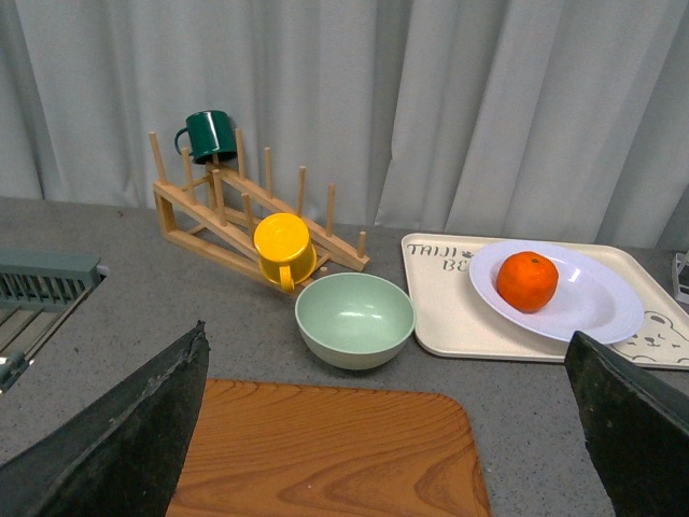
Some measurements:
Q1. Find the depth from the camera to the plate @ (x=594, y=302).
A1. 60.9 cm.

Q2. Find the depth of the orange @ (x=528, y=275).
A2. 54.2 cm.

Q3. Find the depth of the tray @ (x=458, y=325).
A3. 55.3 cm.

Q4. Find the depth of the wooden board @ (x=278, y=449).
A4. 38.4 cm.

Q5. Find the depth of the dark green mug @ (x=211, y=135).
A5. 65.9 cm.

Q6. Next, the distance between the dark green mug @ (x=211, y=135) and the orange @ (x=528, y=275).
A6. 50.0 cm.

